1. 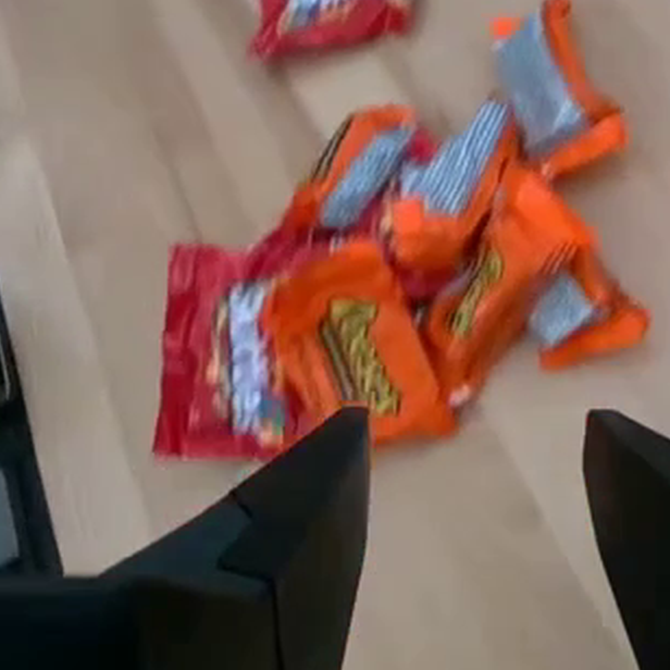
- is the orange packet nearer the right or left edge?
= right
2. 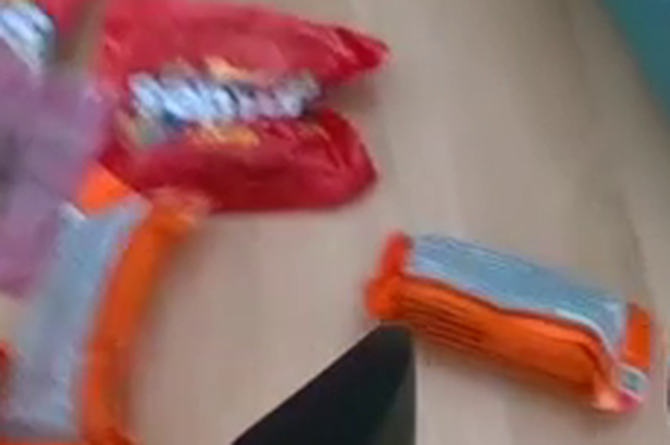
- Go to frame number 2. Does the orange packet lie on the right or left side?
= right
